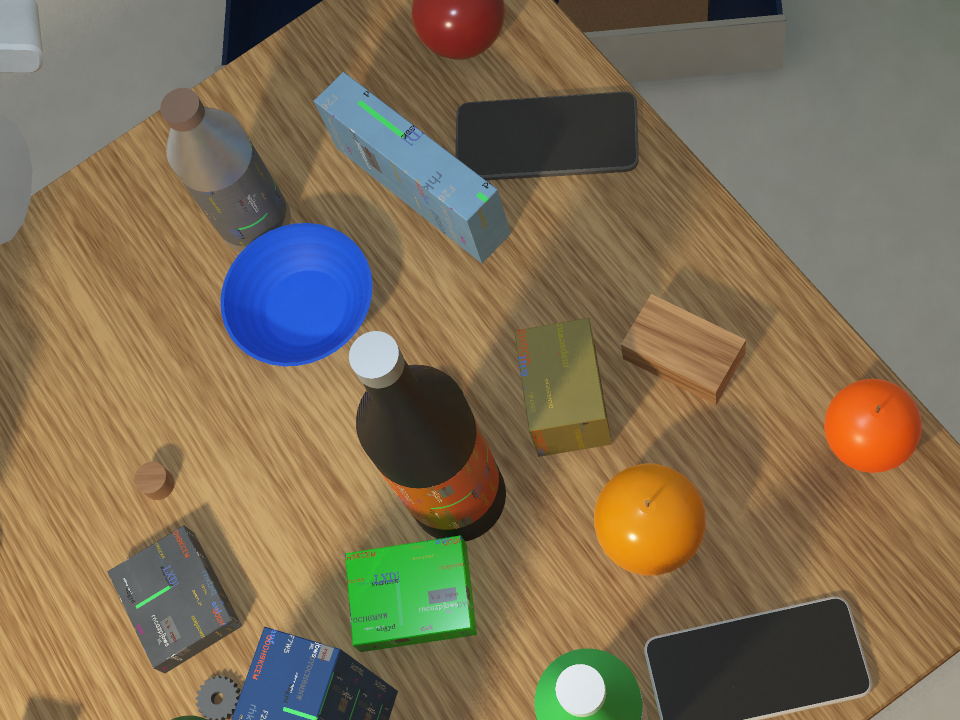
Query: How far does the spot at (933,400) lie from the point of view of this shot?
Result: Approximately 2.01 metres
Query: The block seen at (683,349) closer than the spot at (713,102)? Return a boolean.
Result: True
Query: Tell which is farther away: the spot at (428,563) or the spot at (890,110).
Result: The spot at (890,110)
Query: I want to know how far the gear seen at (210,694) is from the camera.
Result: Approximately 1.08 metres
Query: For the log: distance between the spot at (428,563) and the spot at (890,110)?
Result: Approximately 1.40 metres
Query: how far away is the spot at (244,87) from the camera in this shot
Result: Approximately 1.29 metres
Query: How far away from the viewer does the box seen at (562,387) sit?
Result: Approximately 1.07 metres
